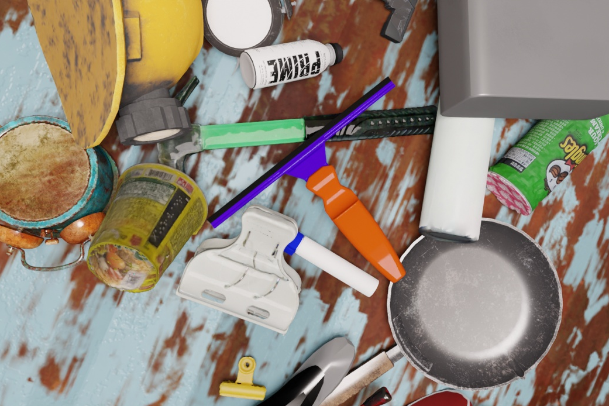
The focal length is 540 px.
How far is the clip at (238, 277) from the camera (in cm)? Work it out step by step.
Edge pixels: (186, 265), (298, 305)
True span parallel to the image plane ≈ 12.6 cm
Span in pixels = √((298 - 186)² + (305 - 265)²) = 119 px
Distance from the camera = focal length · true span / span in pixels = 540 · 12.6 / 119 = 57.2 cm
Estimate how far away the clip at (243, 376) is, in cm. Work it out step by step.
Edge pixels: (219, 388), (266, 388)
True span parallel to the image plane ≈ 5.4 cm
Span in pixels = 266 - 219 = 47 px
Distance from the camera = focal length · true span / span in pixels = 540 · 5.4 / 47 = 62.0 cm
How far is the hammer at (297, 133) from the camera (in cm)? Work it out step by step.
Edge pixels: (158, 151), (435, 110)
True span parallel to the image plane ≈ 32.1 cm
Span in pixels = √((435 - 158)² + (151 - 110)²) = 280 px
Distance from the camera = focal length · true span / span in pixels = 540 · 32.1 / 280 = 61.9 cm
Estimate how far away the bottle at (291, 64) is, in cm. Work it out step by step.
Edge pixels: (240, 71), (342, 53)
True span parallel to the image plane ≈ 11.5 cm
Span in pixels = √((342 - 240)² + (71 - 53)²) = 104 px
Distance from the camera = focal length · true span / span in pixels = 540 · 11.5 / 104 = 59.7 cm
